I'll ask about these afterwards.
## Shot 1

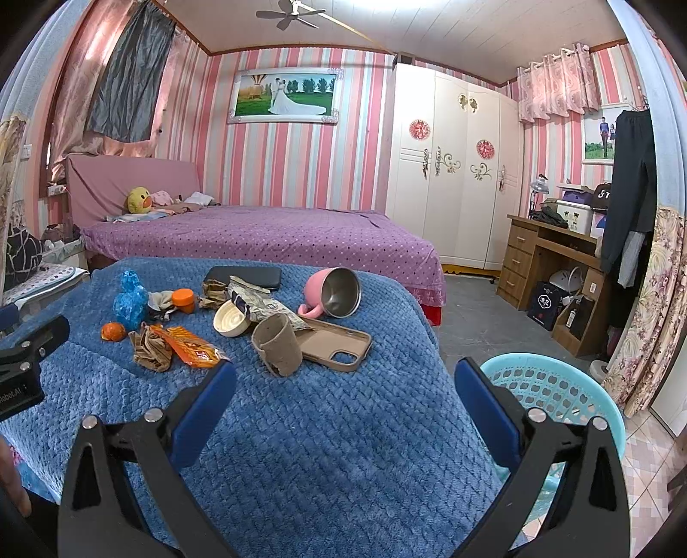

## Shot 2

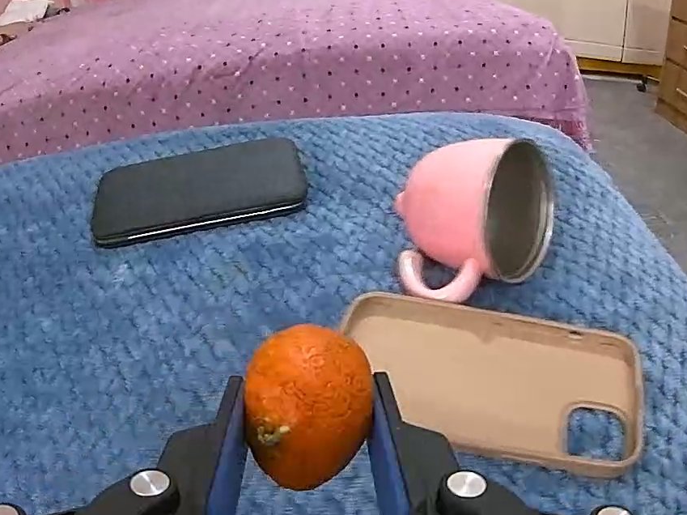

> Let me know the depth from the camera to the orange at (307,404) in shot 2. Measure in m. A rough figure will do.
That's 0.10 m.
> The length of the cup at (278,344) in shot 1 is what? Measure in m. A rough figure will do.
Best guess, 0.07 m.
